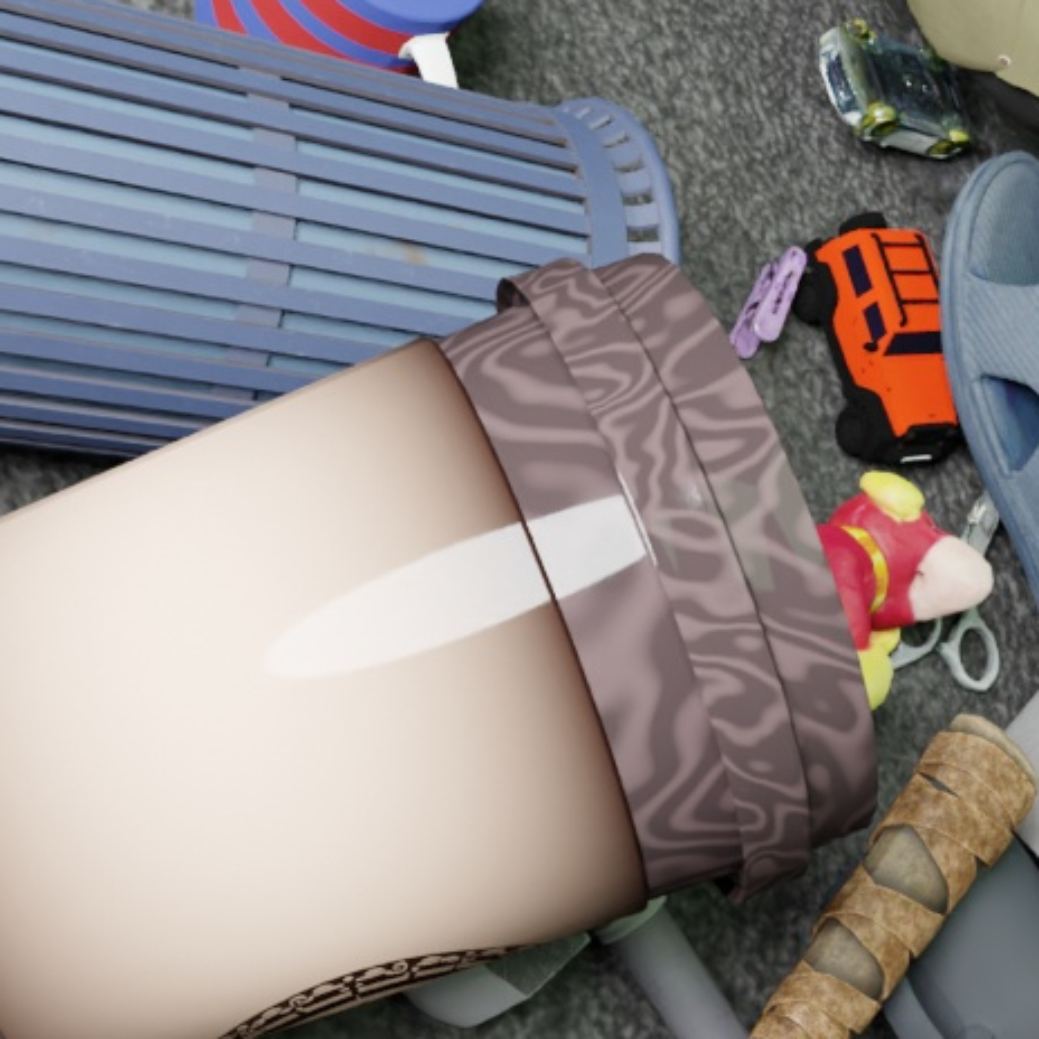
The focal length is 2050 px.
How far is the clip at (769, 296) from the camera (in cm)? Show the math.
Edge pixels: (800, 246), (742, 360)
True span ≈ 5.0 cm
Apparent span = √((800 − 742)² + (360 − 246)²) = 128 px
Depth = focal length × true span ÷ apparent span = 2050 × 5.0 ÷ 128 = 80.1 cm
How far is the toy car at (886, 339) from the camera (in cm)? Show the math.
Edge pixels: (861, 213), (897, 468)
True span ≈ 10.4 cm
Apparent span = √((897 − 861)² + (468 − 213)²) = 258 px
Depth = focal length × true span ÷ apparent span = 2050 × 10.4 ÷ 258 = 82.6 cm
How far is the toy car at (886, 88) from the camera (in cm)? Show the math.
Edge pixels: (818, 61), (971, 130)
True span ≈ 7.3 cm
Apparent span = √((971 − 818)² + (130 − 61)²) = 168 px
Depth = focal length × true span ÷ apparent span = 2050 × 7.3 ÷ 168 = 89.1 cm
